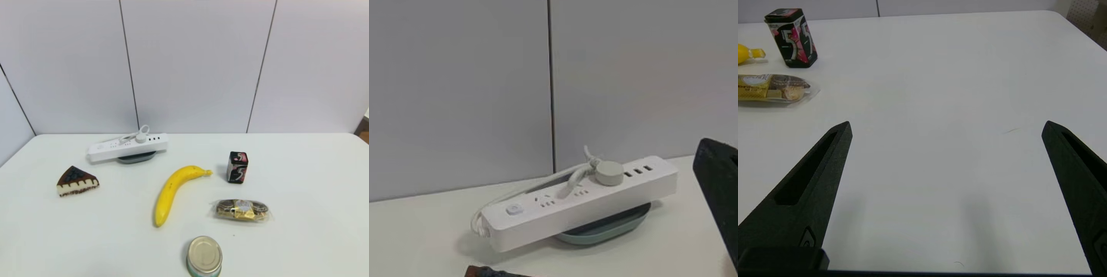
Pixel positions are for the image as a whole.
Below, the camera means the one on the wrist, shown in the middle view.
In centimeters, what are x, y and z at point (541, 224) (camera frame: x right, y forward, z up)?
(-1.4, 52.0, -9.1)

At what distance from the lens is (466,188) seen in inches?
26.74

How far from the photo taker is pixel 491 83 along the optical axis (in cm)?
62.5

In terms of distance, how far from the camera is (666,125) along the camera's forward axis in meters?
0.714

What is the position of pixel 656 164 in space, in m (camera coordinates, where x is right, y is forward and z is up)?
(0.120, 0.614, -0.032)

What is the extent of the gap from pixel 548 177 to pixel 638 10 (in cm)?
24.5

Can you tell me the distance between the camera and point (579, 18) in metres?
0.617

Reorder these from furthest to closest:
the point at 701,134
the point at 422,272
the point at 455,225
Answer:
the point at 701,134 > the point at 455,225 > the point at 422,272

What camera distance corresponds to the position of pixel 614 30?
0.635 metres

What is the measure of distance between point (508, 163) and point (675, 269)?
26.5 centimetres

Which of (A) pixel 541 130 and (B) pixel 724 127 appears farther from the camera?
(B) pixel 724 127

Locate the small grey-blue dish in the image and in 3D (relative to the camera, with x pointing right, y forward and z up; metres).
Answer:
[605,228], at (0.056, 0.555, -0.101)

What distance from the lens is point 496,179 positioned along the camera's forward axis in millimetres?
687

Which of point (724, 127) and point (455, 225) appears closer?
point (455, 225)

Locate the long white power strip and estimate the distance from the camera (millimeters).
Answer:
[580, 200], 542 millimeters

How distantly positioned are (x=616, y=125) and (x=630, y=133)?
0.085 feet

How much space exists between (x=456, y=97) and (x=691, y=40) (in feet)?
1.011

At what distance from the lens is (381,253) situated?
1.815ft

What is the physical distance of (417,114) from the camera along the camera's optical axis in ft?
2.024
